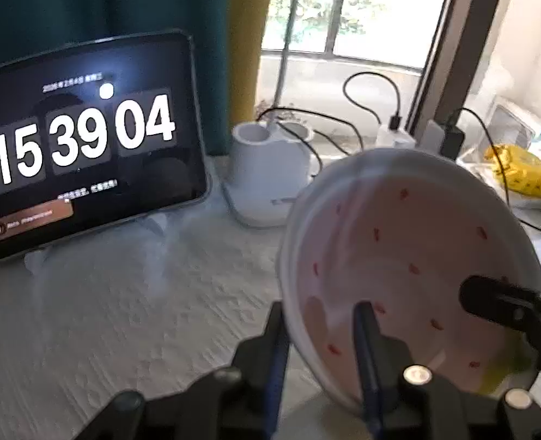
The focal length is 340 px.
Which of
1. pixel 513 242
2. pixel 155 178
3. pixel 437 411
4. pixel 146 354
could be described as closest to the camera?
pixel 437 411

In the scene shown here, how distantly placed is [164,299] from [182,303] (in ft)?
0.05

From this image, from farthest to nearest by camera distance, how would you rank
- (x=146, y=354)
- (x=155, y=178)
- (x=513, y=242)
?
(x=155, y=178) → (x=146, y=354) → (x=513, y=242)

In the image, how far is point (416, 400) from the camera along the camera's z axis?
6.6 cm

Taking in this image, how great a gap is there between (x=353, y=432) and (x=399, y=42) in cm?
226.2

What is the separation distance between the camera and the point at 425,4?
65.19 inches

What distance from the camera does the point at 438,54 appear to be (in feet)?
1.54

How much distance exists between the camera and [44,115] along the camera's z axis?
24.5cm

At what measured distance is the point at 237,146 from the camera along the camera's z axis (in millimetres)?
331

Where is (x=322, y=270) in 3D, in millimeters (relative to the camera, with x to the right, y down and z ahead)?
(23, 23, 147)

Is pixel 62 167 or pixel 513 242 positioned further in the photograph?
pixel 62 167

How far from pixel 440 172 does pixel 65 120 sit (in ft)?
0.99

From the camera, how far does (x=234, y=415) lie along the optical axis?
6.9 centimetres

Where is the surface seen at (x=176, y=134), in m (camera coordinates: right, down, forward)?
(-0.094, -0.083, 0.312)

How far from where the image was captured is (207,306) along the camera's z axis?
0.26m

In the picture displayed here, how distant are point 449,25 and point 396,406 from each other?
0.58 metres

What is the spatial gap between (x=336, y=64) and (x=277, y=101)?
1.72m

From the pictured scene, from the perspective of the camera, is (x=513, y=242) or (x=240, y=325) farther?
(x=240, y=325)

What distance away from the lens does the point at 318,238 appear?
0.452 feet

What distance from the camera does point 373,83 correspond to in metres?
1.88

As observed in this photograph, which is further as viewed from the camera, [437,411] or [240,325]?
[240,325]

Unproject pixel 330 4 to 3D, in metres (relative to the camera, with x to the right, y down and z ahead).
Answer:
(0.301, -1.242, 1.604)

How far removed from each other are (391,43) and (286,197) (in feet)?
6.63
